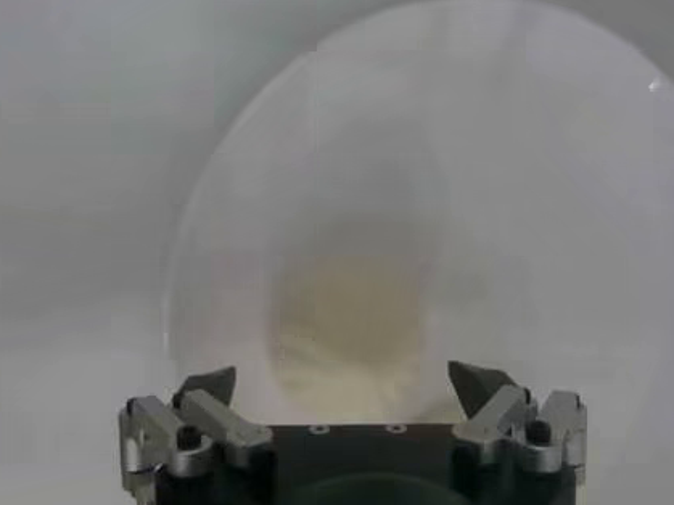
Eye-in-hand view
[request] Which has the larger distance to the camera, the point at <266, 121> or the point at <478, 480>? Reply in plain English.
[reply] My answer is the point at <266, 121>.
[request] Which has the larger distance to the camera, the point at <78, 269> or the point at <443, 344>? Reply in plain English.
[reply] My answer is the point at <443, 344>.
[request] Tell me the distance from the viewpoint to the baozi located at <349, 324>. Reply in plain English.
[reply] Estimated at 26.6 centimetres.
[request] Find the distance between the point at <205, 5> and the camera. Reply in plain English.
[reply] Approximately 24.1 centimetres.
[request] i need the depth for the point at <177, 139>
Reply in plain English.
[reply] Estimated at 24.4 centimetres.
